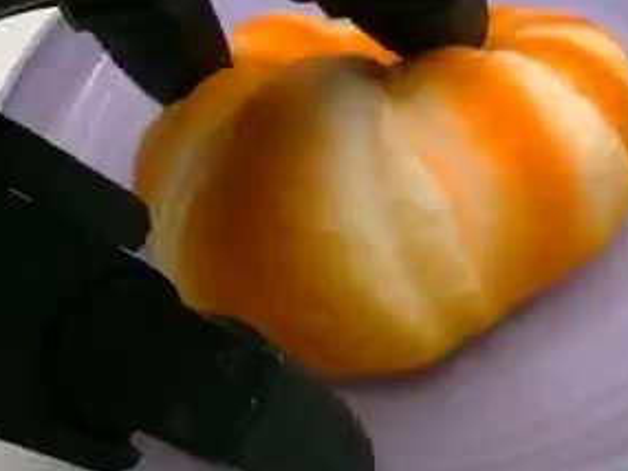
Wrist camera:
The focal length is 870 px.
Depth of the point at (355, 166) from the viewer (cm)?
Roughly 14.8 centimeters.
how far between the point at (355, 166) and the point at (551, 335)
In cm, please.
Roughly 5.3 centimeters.
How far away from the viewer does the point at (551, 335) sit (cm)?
Roughly 16.8 centimeters.
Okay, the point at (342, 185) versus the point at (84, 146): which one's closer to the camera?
The point at (342, 185).
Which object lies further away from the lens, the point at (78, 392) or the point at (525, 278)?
The point at (525, 278).
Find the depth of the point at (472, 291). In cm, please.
Roughly 15.3 centimeters.
